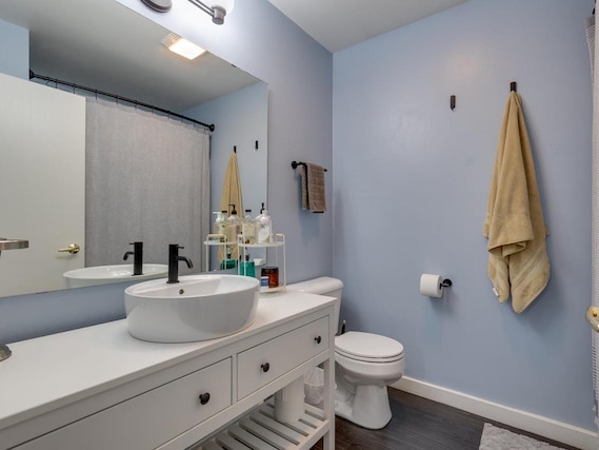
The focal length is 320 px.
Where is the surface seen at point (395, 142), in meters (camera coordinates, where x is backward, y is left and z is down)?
(-2.21, -0.67, -0.58)

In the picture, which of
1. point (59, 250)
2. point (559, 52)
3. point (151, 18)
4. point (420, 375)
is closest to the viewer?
point (59, 250)

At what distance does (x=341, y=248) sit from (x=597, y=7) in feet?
5.97

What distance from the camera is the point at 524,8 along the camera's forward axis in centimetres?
174

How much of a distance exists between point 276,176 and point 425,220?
1022mm

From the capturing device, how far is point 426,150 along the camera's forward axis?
6.83 ft

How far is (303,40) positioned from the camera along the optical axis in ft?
7.24

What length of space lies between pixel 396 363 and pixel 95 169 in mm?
1697

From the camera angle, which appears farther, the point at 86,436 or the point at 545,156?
the point at 545,156

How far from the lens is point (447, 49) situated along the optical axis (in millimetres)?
1995

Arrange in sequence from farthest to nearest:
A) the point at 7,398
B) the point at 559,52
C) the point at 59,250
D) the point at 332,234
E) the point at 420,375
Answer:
the point at 332,234 > the point at 420,375 > the point at 559,52 > the point at 59,250 > the point at 7,398

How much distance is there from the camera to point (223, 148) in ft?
5.54

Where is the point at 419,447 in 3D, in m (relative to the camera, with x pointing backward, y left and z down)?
(-1.63, -0.62, 1.15)

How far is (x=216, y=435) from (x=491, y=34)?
2608 millimetres

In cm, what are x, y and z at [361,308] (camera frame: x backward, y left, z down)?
(-236, -47, 62)

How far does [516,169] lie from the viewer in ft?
5.48

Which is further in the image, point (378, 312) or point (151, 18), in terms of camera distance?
point (378, 312)

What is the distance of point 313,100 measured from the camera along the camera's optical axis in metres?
2.31

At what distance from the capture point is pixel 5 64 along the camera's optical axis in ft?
3.35

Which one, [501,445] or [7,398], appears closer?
[7,398]

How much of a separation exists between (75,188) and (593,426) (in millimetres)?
2611

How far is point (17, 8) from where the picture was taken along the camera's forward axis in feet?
3.47

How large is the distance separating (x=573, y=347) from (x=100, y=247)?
7.50 ft
